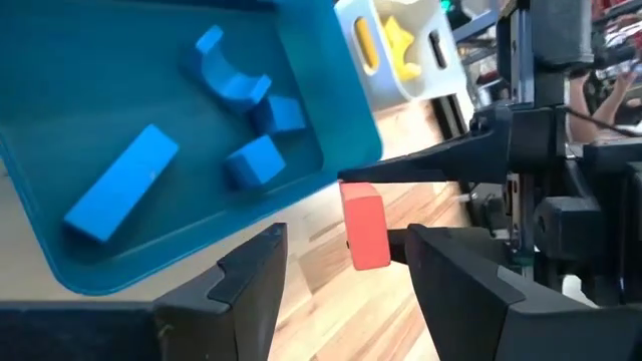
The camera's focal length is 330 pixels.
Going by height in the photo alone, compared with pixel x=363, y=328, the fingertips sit higher.
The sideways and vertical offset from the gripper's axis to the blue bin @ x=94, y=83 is 156 mm to the left and 45 mm up.
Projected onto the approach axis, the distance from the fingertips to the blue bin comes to 117 mm.
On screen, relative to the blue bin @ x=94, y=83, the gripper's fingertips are lower.
